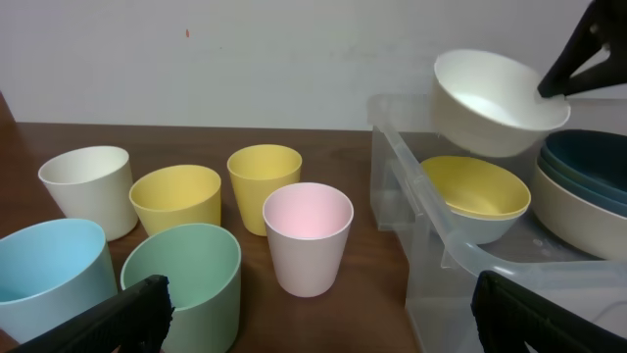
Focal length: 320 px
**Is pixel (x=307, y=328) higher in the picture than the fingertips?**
No.

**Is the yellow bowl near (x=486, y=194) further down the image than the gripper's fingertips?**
No.

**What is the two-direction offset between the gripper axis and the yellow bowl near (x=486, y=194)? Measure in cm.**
The sideways and vertical offset from the gripper's axis to the yellow bowl near (x=486, y=194) is 20.3cm right and 11.1cm down.

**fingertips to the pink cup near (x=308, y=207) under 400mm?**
yes

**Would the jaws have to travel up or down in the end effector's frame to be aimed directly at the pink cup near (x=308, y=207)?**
For pointing at the pink cup near (x=308, y=207), the required vertical shift in the end effector's frame is down.

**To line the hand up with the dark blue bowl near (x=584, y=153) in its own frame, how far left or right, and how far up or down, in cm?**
It's 30.9cm right and 6.2cm down in the gripper's frame.

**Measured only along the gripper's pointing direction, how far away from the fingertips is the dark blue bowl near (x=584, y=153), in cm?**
That'd be 26.7cm.

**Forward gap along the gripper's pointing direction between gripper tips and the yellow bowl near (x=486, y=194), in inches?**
Around 10.1in to go.

